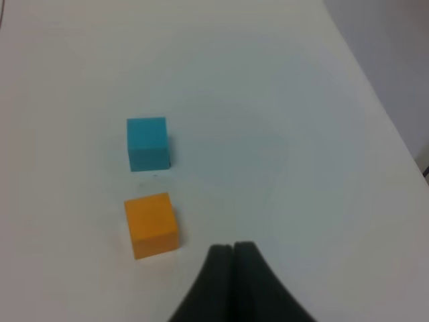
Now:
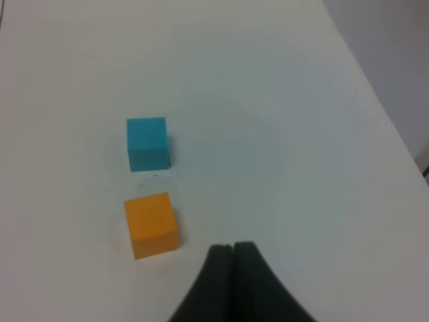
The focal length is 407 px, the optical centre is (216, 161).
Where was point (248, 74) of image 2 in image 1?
[248, 74]
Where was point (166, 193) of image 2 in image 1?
[166, 193]
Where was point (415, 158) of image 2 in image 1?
[415, 159]
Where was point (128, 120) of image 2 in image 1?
[128, 120]
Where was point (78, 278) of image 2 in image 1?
[78, 278]
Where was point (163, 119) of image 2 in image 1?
[163, 118]
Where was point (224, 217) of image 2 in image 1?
[224, 217]
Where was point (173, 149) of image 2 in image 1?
[173, 149]
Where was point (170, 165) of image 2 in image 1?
[170, 165]
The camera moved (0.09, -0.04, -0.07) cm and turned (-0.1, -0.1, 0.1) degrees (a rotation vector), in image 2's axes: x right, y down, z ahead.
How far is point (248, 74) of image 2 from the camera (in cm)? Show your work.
Match in image 1: (248, 74)
Lens distortion: small
Corrected for the turn = (248, 74) rotated by (0.1, 0.1, -0.1) degrees = (249, 73)
Disparity in x = 249 - 248 = 1 px, too small to triangulate
Depth by eye ≈ 55.3 cm
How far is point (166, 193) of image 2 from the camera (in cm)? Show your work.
Match in image 1: (166, 193)
Lens distortion: small
Corrected for the turn = (166, 193) rotated by (0.1, 0.1, -0.1) degrees = (167, 192)
Disparity in x = 167 - 166 = 1 px, too small to triangulate
Depth by eye ≈ 37.6 cm
